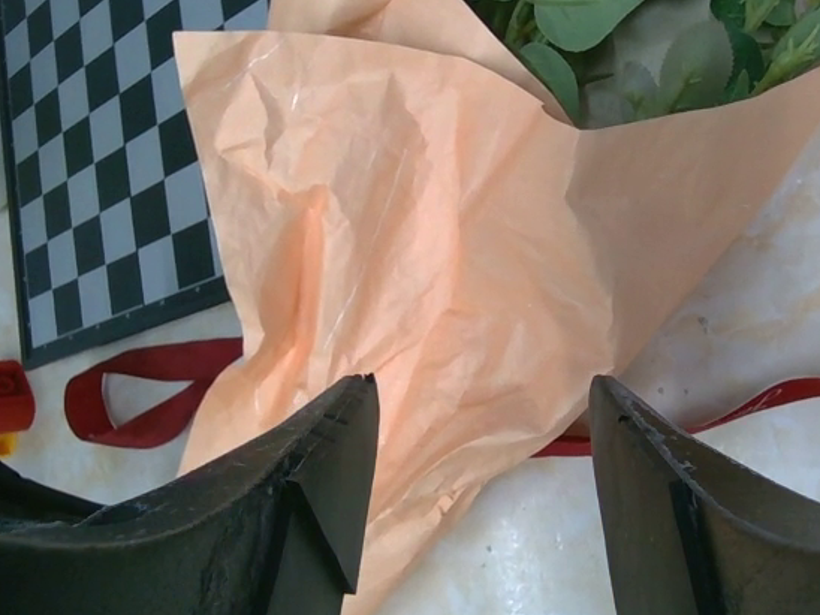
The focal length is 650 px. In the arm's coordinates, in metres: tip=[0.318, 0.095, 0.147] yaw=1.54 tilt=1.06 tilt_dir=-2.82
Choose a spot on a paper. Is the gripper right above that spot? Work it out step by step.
Paper: at (466, 244)
Going straight down, the gripper lands at: (654, 373)
Offset right in the picture ≈ -0.055 m
Offset up in the picture ≈ 0.048 m
Picture right, in the arm's axes = (cos(yaw), sin(yaw)) = (cos(1.54), sin(1.54)) = (0.031, 1.000)
Picture up, in the arm's axes = (-sin(yaw), cos(yaw)) = (-1.000, 0.031)
Move = offset right × picture right + offset up × picture up = -0.055 × (0.031, 1.000) + 0.048 × (-1.000, 0.031) = (-0.050, -0.054) m
Target = tip + move = (0.318, 0.095) + (-0.050, -0.054) = (0.268, 0.041) m
Length of the move = √((-0.050)² + (-0.054)²) = 0.074 m
Lined up (within 0.02 m)? 0.074 ≥ 0.02, so no
